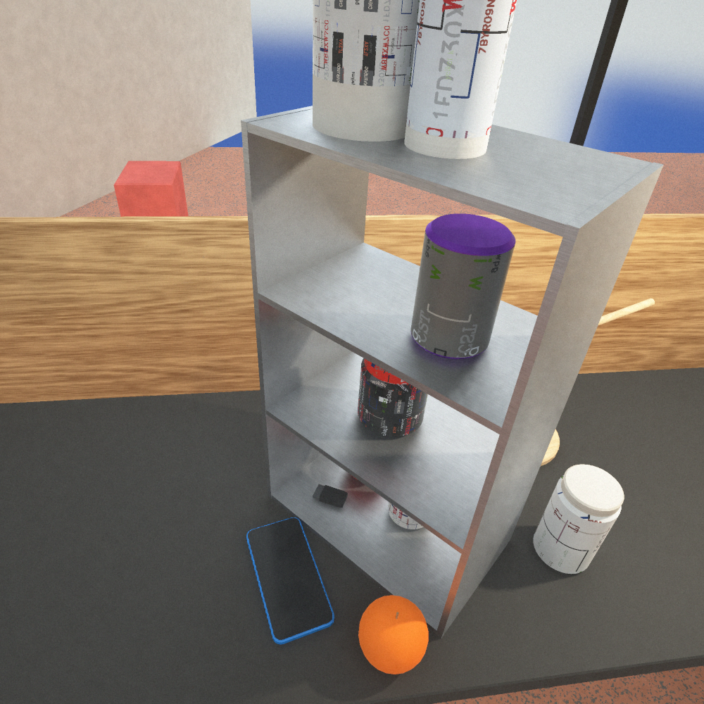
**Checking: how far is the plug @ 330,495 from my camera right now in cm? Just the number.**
74.0

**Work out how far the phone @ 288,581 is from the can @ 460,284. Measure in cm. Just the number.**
43.7

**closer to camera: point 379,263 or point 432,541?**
point 379,263

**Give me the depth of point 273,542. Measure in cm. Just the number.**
68.7

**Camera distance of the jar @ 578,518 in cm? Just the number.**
61.6

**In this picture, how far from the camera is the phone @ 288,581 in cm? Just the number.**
64.6

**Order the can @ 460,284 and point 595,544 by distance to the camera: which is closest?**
can @ 460,284

